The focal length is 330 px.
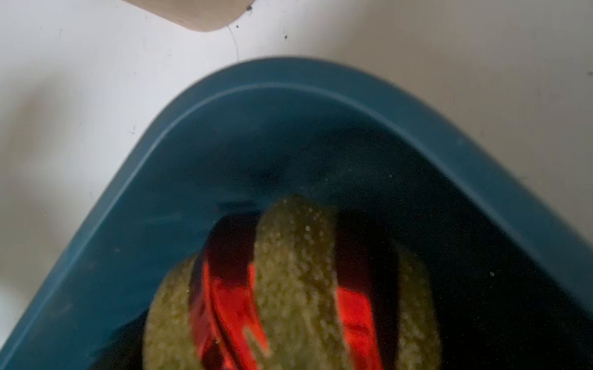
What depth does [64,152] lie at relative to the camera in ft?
0.698

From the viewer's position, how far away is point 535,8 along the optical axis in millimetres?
95

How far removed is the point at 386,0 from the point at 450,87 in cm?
3.8

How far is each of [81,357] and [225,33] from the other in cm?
13.5

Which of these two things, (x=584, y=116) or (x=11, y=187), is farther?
(x=11, y=187)

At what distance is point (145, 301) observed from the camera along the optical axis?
12.6 cm

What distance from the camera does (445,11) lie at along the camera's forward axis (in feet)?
0.346

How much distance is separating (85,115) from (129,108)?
4.3 centimetres

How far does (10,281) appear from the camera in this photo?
25.1 centimetres

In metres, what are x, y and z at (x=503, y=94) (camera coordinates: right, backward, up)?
(0.064, -0.101, 0.026)

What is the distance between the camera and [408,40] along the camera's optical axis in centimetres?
11.1

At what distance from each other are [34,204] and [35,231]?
1.8cm

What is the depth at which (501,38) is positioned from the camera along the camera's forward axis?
99 millimetres

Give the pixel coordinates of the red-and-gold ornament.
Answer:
(295, 310)

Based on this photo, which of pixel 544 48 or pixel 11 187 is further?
pixel 11 187

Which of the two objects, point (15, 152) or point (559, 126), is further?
point (15, 152)

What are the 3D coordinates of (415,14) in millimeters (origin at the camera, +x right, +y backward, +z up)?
(42, -110, 56)

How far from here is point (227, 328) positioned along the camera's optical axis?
2.65 inches
